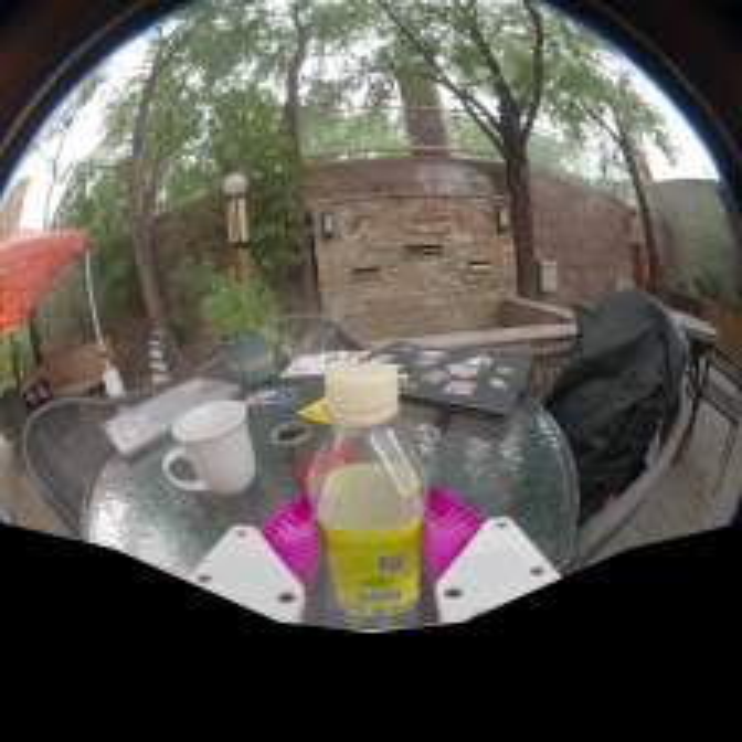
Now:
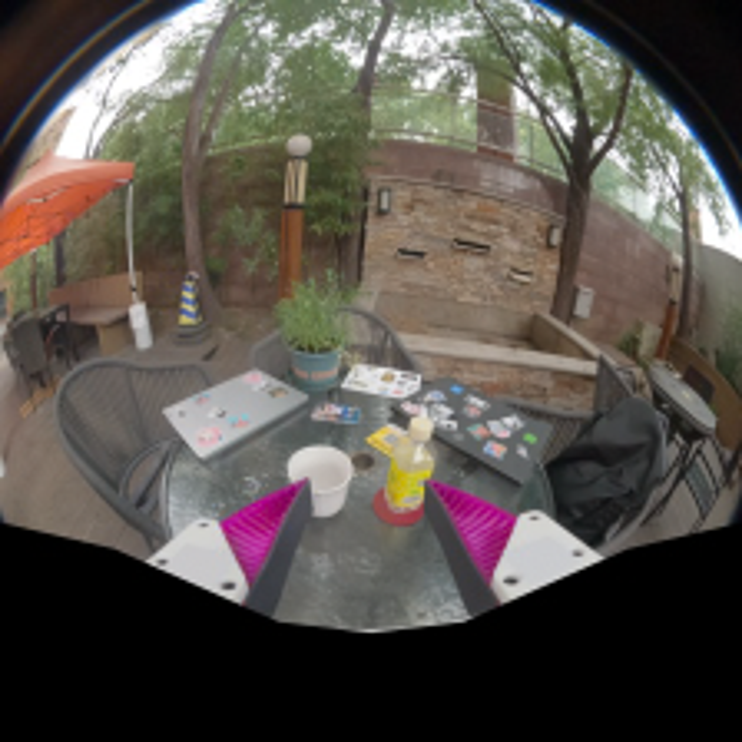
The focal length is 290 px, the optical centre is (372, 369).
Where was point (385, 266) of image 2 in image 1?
[343, 289]
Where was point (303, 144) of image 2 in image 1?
[238, 183]
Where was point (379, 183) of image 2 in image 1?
[320, 208]
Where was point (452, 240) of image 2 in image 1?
[402, 247]
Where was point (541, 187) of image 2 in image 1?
[480, 174]
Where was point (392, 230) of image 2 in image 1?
[342, 251]
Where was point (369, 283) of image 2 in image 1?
[330, 309]
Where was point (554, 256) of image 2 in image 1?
[508, 237]
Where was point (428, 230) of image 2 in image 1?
[377, 243]
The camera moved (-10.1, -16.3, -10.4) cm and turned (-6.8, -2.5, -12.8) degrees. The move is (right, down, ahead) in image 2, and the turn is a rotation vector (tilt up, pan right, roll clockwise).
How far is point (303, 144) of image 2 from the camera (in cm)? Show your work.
In image 1: (238, 183)
Lens distortion: too large to triangulate
Estimated depth ≈ 209.8 cm
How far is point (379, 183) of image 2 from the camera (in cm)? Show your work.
In image 1: (320, 208)
Lens distortion: too large to triangulate
Estimated depth ≈ 304.2 cm
